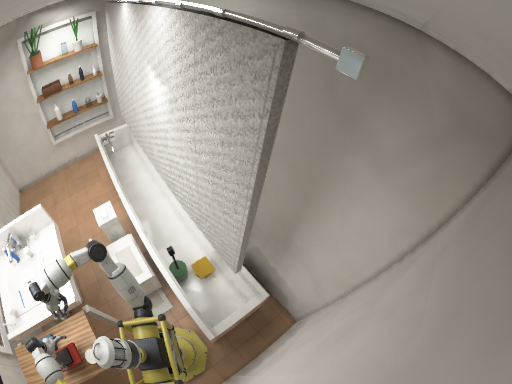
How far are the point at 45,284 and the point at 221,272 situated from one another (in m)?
1.784

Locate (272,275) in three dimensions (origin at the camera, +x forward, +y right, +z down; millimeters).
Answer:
(2171, 160, 808)

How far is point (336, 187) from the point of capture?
1.104 metres

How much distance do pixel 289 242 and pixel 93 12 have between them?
356.0cm

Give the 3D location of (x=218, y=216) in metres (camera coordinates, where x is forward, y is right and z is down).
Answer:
(1.423, -0.230, 0.150)

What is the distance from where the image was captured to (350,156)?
0.961m

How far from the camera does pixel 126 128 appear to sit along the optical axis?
3.184 m

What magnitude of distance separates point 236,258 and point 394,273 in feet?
3.283

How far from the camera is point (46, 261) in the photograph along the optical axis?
4.487 feet

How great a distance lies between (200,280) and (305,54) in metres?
2.238

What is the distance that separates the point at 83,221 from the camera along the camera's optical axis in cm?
259.3

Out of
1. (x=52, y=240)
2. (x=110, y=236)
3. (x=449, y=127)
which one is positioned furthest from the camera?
(x=110, y=236)

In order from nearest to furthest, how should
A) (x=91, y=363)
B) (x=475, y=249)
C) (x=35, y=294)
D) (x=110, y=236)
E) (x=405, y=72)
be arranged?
(x=475, y=249), (x=405, y=72), (x=35, y=294), (x=91, y=363), (x=110, y=236)

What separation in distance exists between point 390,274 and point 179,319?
2091mm

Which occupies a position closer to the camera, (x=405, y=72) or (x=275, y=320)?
(x=405, y=72)

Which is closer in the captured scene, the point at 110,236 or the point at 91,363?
the point at 91,363

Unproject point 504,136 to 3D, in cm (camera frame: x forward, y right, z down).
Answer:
(41.7, 77.0, -17.2)

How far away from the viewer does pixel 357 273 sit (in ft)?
4.060

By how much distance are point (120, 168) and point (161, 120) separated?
2112mm

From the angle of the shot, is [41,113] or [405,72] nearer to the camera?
[405,72]

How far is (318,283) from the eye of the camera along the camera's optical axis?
1609 millimetres

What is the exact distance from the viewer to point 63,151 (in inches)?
116.21

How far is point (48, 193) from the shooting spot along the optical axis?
8.939 feet
